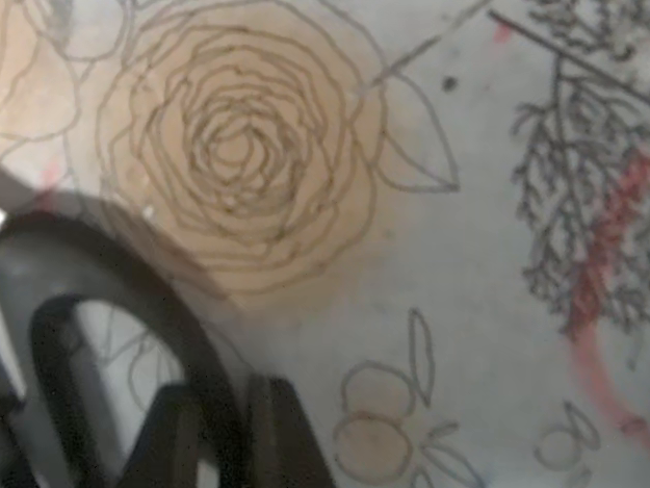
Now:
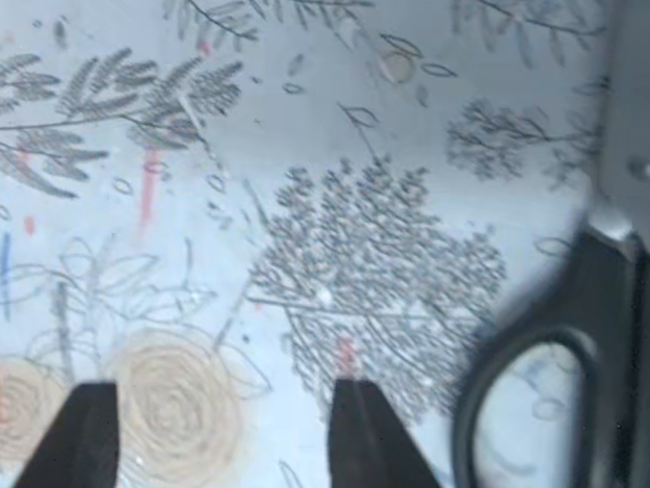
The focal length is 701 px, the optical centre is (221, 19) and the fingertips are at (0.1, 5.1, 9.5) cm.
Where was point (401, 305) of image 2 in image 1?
out of view
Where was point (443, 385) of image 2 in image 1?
out of view
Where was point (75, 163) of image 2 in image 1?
out of view
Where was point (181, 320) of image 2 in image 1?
[333, 1]
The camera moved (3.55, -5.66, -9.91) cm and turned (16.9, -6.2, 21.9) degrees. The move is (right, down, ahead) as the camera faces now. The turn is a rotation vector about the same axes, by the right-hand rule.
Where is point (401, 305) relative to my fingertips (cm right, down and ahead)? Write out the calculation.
In image 1: out of view, so can't triangulate
Depth ≈ 17.0 cm
Right of the camera ≈ 4.4 cm
Down from the camera ≈ 6.5 cm
Offset = (right, down, depth) − fingertips = (4.4, 6.5, 17.0) − (0.1, 5.1, 9.5) = (4.3, 1.4, 7.5) cm
If I closed now, would that point be between the fingertips? no
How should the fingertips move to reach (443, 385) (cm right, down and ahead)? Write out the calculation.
In image 1: out of view, so can't triangulate
Depth ≈ 16.8 cm
Right of the camera ≈ 5.3 cm
Down from the camera ≈ 8.2 cm
Offset = (right, down, depth) − fingertips = (5.3, 8.2, 16.8) − (0.1, 5.1, 9.5) = (5.2, 3.1, 7.3) cm
If I closed now, would that point be between the fingertips? no
